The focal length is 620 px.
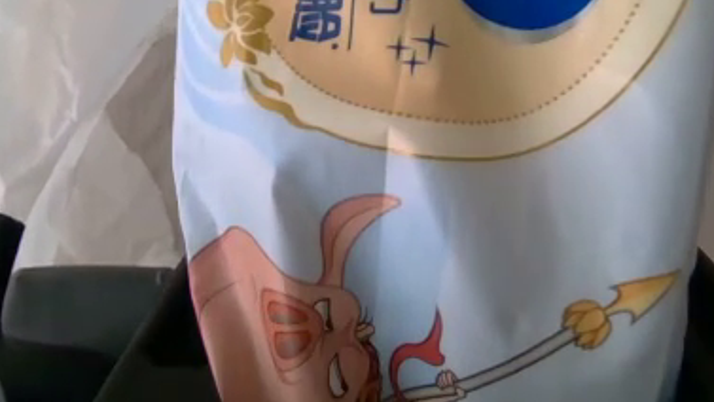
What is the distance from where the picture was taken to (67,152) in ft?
0.504

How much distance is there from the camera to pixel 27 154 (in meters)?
0.155

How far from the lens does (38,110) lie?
154 millimetres

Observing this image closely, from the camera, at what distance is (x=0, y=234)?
9.8cm

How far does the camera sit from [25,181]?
0.156 metres

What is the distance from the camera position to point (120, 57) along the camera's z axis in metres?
0.156

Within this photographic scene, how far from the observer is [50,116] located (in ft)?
0.506

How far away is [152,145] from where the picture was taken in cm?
16.1
